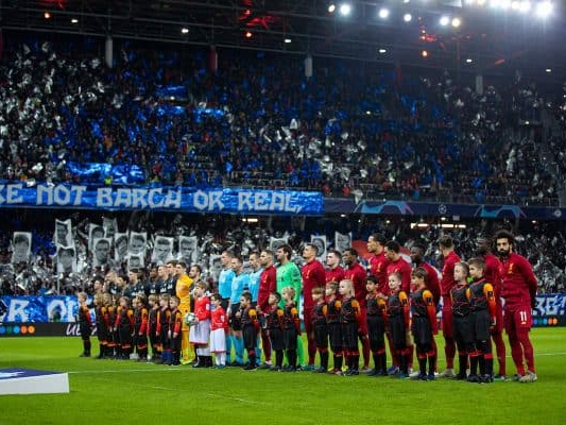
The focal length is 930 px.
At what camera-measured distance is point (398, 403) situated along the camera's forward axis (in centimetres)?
1099

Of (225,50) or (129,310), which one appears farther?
(225,50)

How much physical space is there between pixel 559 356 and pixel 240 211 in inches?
868

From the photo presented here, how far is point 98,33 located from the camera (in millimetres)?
46217

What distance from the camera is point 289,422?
941cm

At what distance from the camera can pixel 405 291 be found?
48.4 ft

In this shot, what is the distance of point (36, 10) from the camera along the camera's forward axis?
43.2m

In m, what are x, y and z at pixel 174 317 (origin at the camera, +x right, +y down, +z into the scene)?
(-2.27, 2.19, 19.45)

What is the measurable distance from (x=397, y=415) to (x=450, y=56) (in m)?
46.1

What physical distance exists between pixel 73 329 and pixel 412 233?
19035 millimetres

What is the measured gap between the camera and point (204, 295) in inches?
753

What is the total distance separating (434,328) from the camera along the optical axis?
45.7 feet

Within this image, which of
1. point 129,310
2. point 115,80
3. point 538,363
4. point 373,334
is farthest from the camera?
point 115,80

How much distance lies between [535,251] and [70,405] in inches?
1498

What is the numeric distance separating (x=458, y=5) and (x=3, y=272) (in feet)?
81.0

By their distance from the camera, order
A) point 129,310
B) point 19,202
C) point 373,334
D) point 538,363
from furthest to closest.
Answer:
1. point 19,202
2. point 129,310
3. point 538,363
4. point 373,334

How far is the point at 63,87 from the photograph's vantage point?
43.1m

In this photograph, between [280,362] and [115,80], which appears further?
[115,80]

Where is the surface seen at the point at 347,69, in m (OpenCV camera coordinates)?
(3.70, -8.15, 53.09)

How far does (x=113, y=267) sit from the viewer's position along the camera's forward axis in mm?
36533

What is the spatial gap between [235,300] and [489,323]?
22.3 feet

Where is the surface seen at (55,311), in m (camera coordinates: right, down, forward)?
(-8.48, 3.71, 34.57)

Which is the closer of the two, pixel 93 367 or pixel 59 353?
pixel 93 367
